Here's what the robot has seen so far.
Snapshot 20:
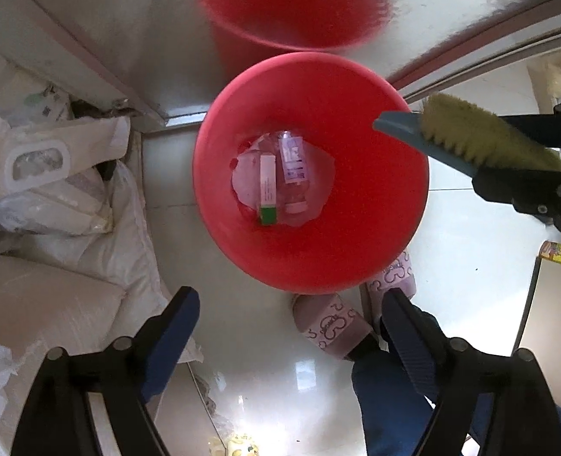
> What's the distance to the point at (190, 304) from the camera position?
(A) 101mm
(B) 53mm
A
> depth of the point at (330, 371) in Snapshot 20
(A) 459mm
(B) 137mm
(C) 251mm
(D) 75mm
A
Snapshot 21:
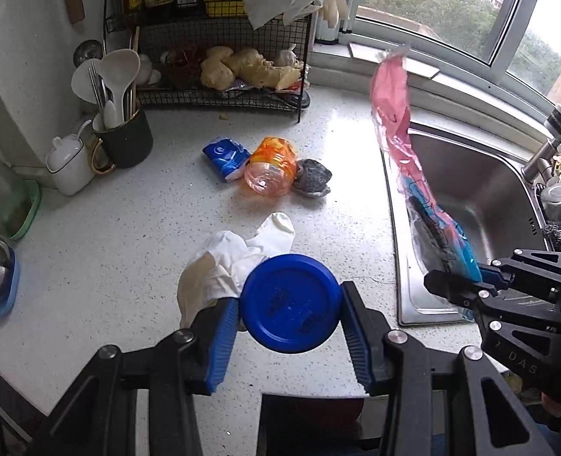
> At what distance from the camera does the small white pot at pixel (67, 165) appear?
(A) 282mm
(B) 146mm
A
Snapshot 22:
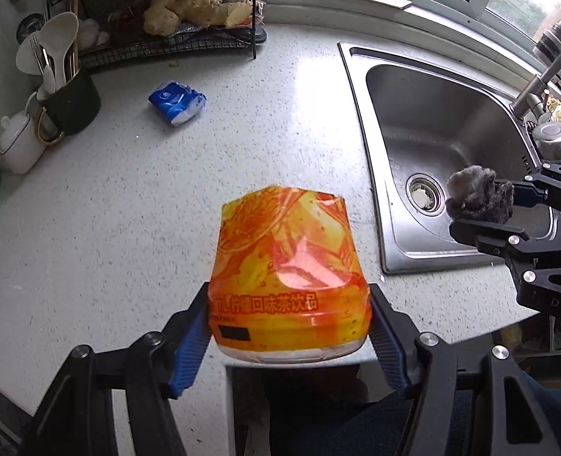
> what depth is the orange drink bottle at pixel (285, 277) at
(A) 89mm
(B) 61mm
A
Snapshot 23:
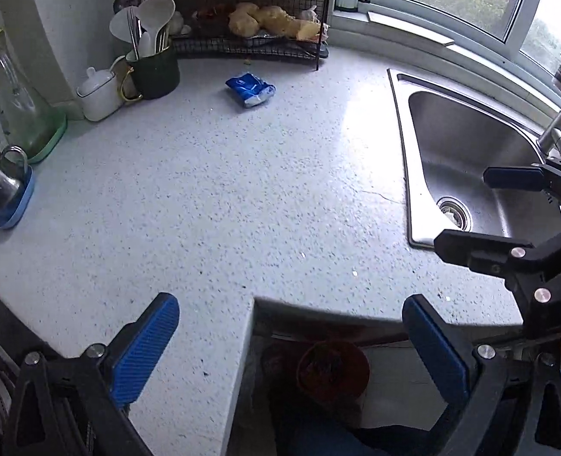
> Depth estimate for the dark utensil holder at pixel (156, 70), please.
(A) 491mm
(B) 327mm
B
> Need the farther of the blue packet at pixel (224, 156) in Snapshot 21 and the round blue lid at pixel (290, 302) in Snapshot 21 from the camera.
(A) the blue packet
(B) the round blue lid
A
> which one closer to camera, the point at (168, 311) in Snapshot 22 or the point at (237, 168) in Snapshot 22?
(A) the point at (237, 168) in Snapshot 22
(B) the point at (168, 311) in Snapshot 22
B
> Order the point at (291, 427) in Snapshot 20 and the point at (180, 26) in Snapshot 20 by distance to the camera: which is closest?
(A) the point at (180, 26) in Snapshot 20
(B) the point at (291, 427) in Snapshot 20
A
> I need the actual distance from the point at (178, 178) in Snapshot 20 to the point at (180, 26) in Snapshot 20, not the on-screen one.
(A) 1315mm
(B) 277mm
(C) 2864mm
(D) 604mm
B
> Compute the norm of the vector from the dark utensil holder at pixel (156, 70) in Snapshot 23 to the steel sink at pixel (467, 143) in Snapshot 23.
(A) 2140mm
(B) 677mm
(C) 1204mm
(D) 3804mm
B
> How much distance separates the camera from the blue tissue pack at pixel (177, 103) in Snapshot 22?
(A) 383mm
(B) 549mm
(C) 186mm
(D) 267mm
D
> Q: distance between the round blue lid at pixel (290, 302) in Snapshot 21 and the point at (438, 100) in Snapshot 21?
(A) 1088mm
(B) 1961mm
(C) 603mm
C
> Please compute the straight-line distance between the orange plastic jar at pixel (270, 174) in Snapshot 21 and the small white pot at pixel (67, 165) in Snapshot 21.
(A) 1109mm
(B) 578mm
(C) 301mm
C
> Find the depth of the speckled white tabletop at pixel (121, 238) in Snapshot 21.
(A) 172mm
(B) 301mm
B
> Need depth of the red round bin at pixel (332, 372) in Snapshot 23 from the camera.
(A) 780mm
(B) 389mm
A
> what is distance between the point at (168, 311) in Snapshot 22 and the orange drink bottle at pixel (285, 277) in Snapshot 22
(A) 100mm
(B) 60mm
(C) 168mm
C
